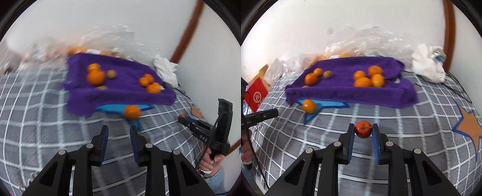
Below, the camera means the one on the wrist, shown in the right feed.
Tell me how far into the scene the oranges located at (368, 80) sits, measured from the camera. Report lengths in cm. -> Roughly 21.1 cm from the viewpoint.
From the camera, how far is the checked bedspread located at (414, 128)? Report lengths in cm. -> About 14.4 cm from the camera.
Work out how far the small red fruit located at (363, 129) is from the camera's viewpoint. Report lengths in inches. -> About 4.0 in from the camera.
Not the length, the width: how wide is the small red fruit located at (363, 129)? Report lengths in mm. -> My estimate is 20 mm.
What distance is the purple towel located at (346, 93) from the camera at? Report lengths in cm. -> About 19.1 cm.
